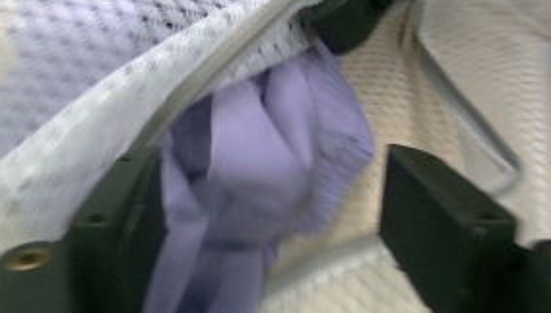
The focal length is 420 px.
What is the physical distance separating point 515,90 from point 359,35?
14.3 cm

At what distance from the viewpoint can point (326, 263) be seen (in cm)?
17.1

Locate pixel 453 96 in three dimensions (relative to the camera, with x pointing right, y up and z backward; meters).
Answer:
(0.094, 0.032, -0.234)

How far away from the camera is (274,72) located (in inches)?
6.07

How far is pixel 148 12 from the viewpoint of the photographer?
0.15 metres

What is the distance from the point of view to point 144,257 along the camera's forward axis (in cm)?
7.8

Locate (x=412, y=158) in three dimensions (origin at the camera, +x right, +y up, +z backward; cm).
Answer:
(3.0, 0.0, -9.7)

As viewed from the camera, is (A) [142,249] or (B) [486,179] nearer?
(A) [142,249]

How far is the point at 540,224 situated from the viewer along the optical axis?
20.0 cm

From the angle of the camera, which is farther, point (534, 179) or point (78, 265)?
point (534, 179)

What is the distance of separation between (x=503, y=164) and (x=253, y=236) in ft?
0.44

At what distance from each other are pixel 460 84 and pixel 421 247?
179mm

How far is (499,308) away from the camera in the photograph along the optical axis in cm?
7.6

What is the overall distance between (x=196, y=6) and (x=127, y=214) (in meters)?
0.10

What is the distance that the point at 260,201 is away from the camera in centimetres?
14.5

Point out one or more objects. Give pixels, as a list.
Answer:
- purple cloth (259,150)

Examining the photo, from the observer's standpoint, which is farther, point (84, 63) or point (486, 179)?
point (486, 179)

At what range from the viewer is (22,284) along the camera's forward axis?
0.06 m
